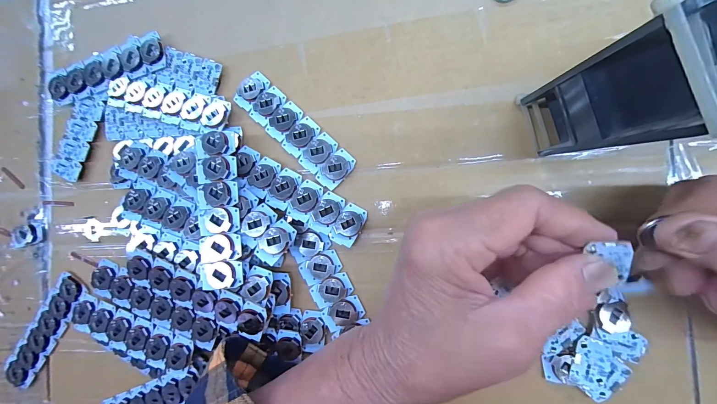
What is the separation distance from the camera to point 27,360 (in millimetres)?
259

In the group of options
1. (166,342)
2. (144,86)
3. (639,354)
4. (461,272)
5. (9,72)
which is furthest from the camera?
(9,72)

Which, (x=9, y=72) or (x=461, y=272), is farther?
(x=9, y=72)

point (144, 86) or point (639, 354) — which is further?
point (144, 86)

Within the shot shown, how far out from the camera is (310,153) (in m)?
0.22

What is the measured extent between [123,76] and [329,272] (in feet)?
0.75

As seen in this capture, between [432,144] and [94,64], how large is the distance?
11.06 inches

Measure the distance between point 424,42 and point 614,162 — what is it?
14.7cm

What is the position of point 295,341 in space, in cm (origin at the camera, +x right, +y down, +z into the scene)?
(-4.5, 9.8, 21.5)

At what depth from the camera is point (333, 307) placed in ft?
0.71

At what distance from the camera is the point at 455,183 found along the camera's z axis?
21.0 cm

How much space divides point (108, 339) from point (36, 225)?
12.8cm

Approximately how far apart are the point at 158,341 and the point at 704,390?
0.36 metres

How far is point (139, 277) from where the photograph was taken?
0.710 feet

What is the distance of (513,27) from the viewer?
0.672 ft

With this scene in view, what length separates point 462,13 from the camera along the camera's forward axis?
0.692 ft

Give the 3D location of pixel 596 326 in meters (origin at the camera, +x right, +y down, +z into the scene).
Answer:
(0.147, 0.077, 0.188)

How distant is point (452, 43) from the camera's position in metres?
0.21

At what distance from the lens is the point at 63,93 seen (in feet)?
0.83

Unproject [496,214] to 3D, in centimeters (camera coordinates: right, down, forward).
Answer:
(5.9, 0.5, 13.0)

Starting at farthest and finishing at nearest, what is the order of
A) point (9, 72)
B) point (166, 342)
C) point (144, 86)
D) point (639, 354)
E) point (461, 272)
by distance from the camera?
point (9, 72)
point (144, 86)
point (166, 342)
point (639, 354)
point (461, 272)

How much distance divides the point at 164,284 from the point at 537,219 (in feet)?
0.77

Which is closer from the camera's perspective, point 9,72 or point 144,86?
point 144,86
